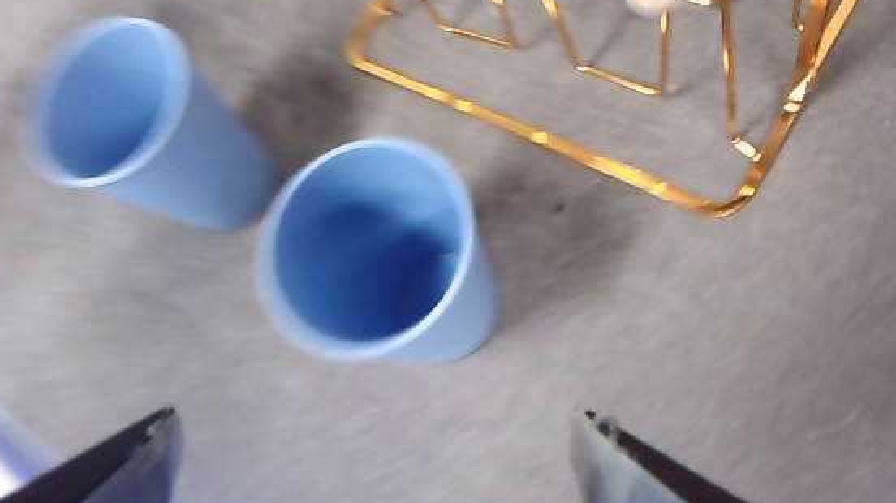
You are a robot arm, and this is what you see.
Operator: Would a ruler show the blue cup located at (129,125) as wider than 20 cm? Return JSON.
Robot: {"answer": false}
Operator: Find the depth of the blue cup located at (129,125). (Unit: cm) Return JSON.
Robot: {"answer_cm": 38.4}
